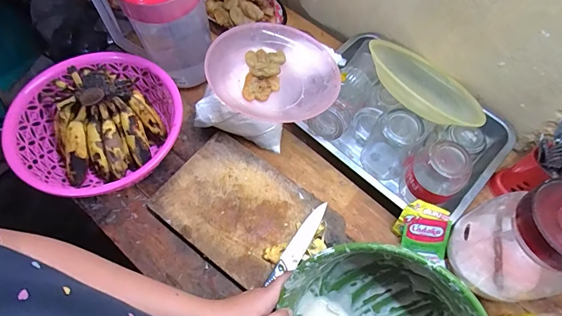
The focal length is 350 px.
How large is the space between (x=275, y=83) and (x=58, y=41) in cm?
51.4

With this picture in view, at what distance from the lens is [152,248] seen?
1.811 feet

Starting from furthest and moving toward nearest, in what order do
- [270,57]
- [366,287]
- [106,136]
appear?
[270,57] → [106,136] → [366,287]

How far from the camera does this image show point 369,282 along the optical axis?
0.479 m

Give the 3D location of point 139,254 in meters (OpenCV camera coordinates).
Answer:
(-0.218, 0.148, 0.548)

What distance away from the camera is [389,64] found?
0.637 metres

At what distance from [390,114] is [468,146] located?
0.136 metres

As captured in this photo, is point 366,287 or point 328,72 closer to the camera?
point 366,287

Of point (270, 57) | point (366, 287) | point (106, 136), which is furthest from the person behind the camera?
point (270, 57)

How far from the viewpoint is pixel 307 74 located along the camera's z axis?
628mm

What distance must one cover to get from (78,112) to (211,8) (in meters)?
0.350

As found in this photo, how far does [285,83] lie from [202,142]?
17.8 centimetres

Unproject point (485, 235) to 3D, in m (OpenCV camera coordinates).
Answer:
(0.292, 0.111, 0.506)

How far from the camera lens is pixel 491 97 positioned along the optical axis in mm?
618

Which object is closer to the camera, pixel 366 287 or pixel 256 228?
pixel 366 287

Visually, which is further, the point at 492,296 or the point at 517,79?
the point at 517,79

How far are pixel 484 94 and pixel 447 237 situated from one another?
0.883 ft

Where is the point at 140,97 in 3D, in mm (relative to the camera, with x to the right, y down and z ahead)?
(-221, -95, 557)

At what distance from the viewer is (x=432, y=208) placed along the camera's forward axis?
53.0cm

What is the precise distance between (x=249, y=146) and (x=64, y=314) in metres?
0.427

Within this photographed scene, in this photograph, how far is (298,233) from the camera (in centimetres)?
54.5

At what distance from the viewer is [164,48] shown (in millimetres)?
631

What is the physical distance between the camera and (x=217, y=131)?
61.7 centimetres
